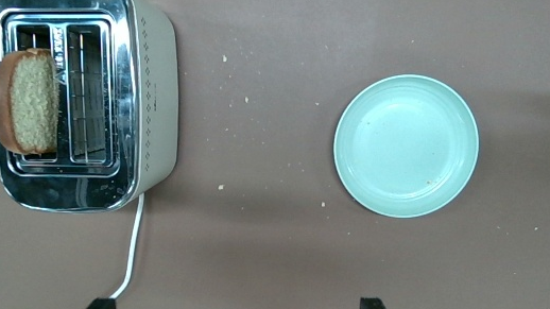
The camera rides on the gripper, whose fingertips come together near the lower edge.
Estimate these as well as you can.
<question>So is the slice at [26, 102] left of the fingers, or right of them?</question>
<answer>left</answer>
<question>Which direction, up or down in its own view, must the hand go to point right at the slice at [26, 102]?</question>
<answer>up</answer>
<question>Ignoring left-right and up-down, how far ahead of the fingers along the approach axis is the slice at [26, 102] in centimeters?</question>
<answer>23.6 cm</answer>
